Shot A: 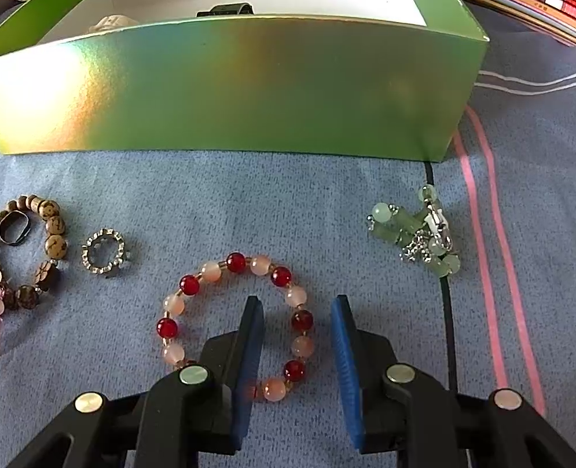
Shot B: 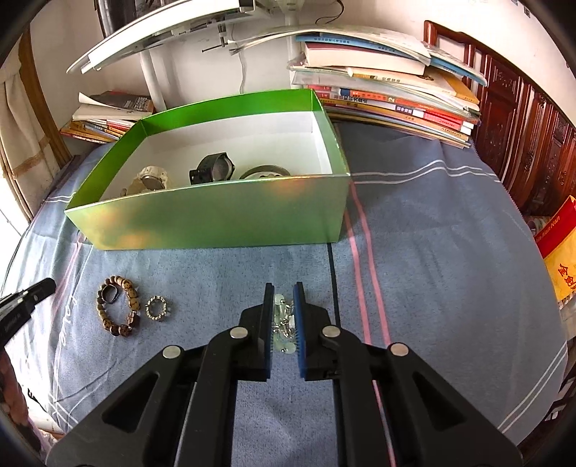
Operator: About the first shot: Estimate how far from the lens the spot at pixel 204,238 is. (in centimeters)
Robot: 15.0 cm
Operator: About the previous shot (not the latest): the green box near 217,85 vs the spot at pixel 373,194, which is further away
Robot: the spot at pixel 373,194
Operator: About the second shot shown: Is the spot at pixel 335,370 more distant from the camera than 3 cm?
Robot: yes
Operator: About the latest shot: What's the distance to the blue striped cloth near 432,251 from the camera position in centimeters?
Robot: 17.2 cm
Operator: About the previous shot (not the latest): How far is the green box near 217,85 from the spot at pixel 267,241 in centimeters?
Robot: 6.8 cm
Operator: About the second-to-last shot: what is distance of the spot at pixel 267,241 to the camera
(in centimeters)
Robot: 14.8 cm
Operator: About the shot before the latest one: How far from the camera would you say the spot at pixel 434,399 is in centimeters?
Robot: 6.8 cm
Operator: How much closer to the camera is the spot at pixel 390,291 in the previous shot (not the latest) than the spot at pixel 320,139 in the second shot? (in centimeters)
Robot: 11.3 cm
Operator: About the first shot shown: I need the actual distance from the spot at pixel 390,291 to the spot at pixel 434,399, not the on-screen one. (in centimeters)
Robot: 6.9 cm
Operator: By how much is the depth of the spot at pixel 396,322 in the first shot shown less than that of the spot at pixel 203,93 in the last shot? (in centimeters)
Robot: 34.7 cm
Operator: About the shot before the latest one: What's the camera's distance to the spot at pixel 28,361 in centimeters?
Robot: 11.9 cm
